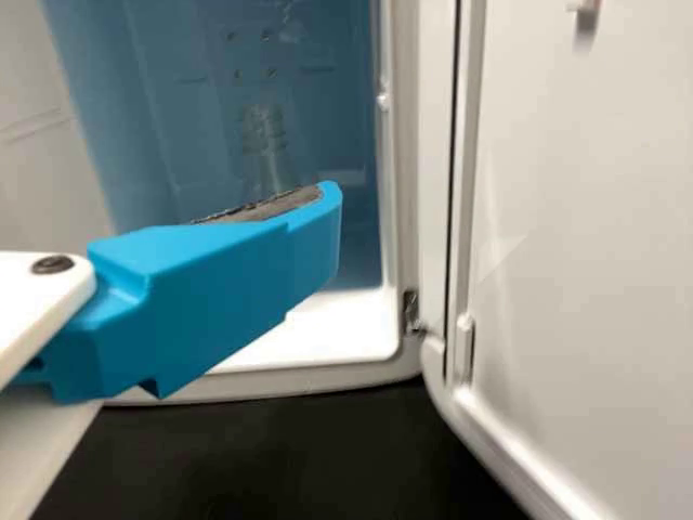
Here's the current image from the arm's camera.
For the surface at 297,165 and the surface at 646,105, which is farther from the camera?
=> The surface at 297,165 sits farther back.
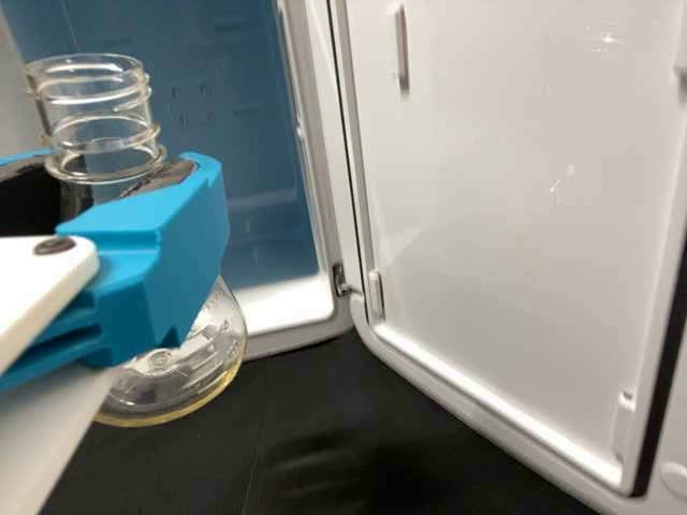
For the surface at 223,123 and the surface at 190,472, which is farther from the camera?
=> The surface at 223,123 sits farther back.
